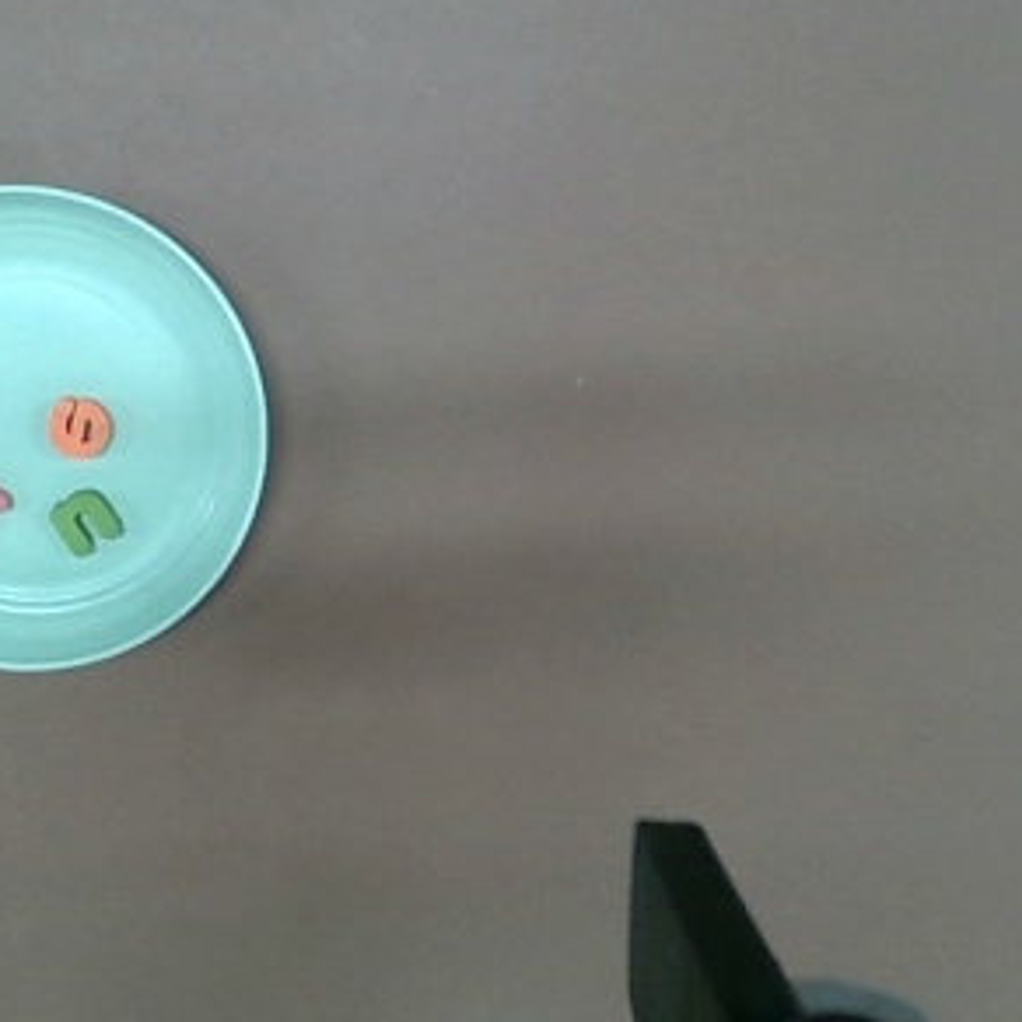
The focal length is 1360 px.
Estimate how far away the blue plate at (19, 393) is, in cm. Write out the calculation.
Real size ≈ 19.8 cm
Edge pixels: (19, 187), (19, 666)
Size in pixels = 666 - 187 = 479 px
Distance from the camera = focal length * real size / size in pixels = 1360 * 19.8 / 479 = 56.2 cm
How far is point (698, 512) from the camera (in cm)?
56.9
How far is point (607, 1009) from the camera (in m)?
0.599
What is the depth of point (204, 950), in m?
0.599
